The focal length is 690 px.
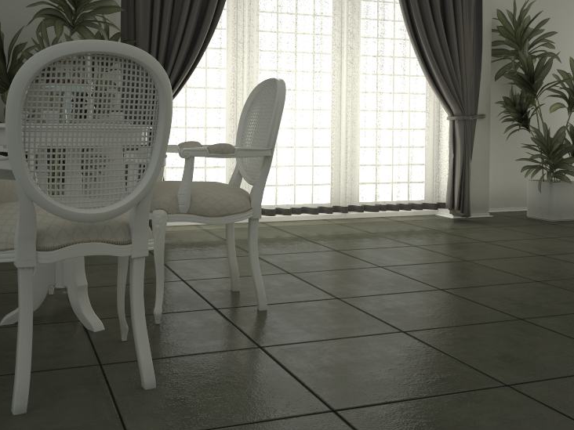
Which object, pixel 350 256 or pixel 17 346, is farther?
pixel 350 256

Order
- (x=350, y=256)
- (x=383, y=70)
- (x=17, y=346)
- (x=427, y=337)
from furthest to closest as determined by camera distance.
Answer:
(x=383, y=70), (x=350, y=256), (x=427, y=337), (x=17, y=346)

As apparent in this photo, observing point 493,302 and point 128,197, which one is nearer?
point 128,197

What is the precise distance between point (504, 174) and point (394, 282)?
3.79 m

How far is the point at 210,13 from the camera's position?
203 inches

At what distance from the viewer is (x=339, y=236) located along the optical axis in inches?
210

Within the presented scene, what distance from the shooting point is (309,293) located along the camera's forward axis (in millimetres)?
3502

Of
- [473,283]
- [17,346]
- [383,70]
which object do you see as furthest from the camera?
[383,70]

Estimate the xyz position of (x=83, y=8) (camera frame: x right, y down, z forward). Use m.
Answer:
(-1.35, -1.37, 4.45)

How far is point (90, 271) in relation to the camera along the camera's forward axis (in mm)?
3942

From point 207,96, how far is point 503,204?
3.38 metres

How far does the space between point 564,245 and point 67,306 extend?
3.54 m

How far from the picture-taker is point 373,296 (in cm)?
346

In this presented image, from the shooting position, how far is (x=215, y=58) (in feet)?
17.8

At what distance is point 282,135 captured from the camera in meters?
5.78

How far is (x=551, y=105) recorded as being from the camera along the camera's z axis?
724 centimetres

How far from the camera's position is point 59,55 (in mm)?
1819

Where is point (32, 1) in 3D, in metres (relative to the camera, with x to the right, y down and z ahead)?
(-1.89, -1.58, 4.94)

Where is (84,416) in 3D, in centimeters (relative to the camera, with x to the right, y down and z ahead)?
(-57, 57, 199)

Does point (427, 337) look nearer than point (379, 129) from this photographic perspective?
Yes

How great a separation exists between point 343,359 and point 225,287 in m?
1.21

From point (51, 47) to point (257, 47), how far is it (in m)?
3.88

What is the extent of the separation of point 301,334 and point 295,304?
481mm
